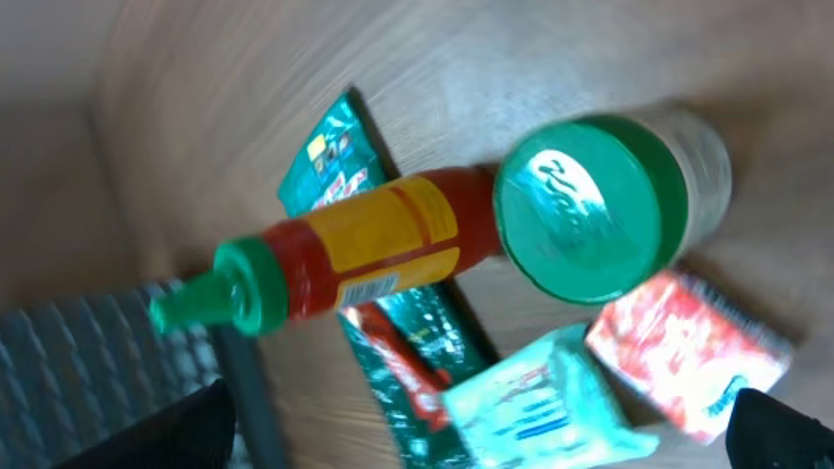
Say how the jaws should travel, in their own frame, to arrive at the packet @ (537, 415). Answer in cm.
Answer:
right 3.1, down 14.6, forward 14.5
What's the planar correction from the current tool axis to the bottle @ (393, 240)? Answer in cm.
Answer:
left 4.2, down 3.5
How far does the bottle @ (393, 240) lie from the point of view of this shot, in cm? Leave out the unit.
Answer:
23.9
